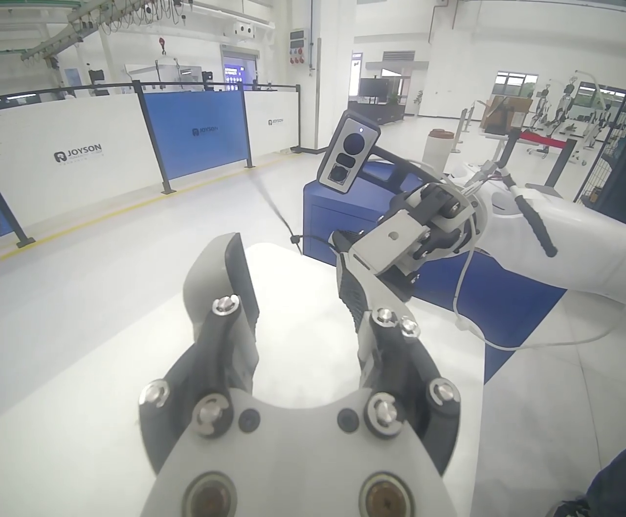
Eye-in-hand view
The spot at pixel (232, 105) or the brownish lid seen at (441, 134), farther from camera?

the spot at pixel (232, 105)

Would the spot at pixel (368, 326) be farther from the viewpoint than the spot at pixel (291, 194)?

no

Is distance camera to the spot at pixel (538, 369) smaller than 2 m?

yes

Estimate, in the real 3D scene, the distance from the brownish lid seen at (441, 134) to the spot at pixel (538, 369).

around 1.24 m

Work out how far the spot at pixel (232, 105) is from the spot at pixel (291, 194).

around 1.60 m

